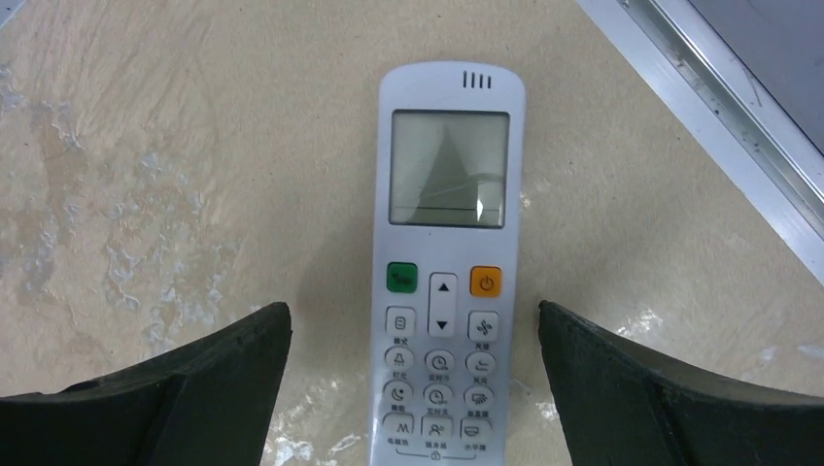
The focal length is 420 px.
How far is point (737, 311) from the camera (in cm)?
15.1
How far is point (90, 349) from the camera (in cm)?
17.2
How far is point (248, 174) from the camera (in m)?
0.16
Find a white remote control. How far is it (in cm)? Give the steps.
Pixel: (453, 102)
Edge pixels: (373, 262), (516, 268)
Size in the image = √((516 − 373)² + (268 − 262)²) = 143 px
Real size ≈ 4.7 cm
Depth = focal length × real size ÷ size in the image = 420 × 4.7 ÷ 143 = 13.8 cm
